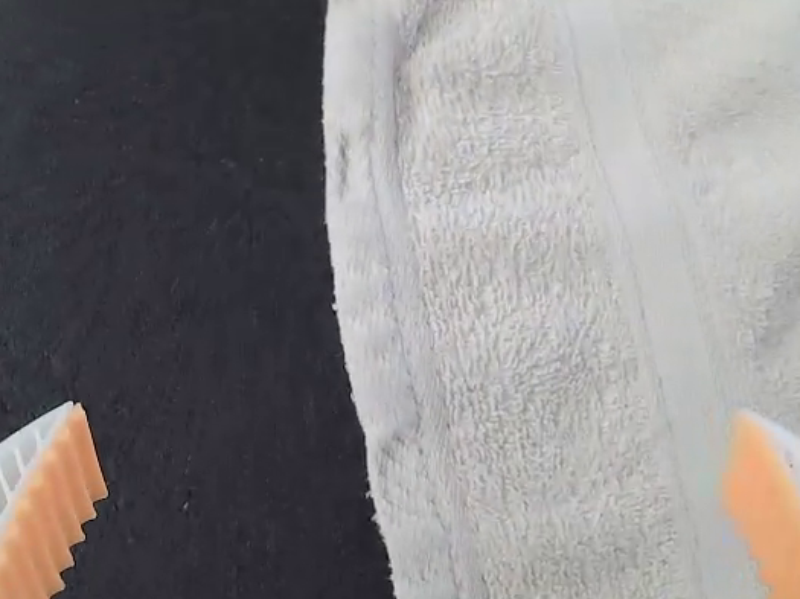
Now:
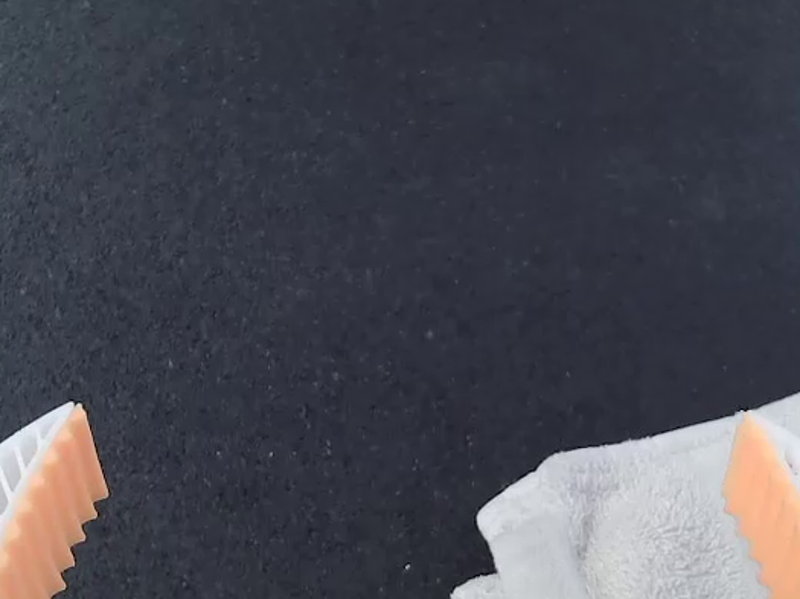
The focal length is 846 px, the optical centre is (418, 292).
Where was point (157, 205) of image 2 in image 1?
[46, 298]
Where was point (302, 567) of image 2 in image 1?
out of view
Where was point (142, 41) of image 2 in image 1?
[30, 64]
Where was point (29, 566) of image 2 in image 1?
on the gripper
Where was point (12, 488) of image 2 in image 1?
on the gripper
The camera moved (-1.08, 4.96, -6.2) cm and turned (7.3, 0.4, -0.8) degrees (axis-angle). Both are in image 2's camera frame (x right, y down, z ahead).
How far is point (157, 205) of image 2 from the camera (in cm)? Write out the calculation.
Match in image 1: (46, 298)
Lens distortion: too large to triangulate
Depth: about 24.2 cm
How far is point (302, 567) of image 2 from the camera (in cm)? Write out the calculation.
Match in image 1: out of view, so can't triangulate
Depth: about 20.2 cm
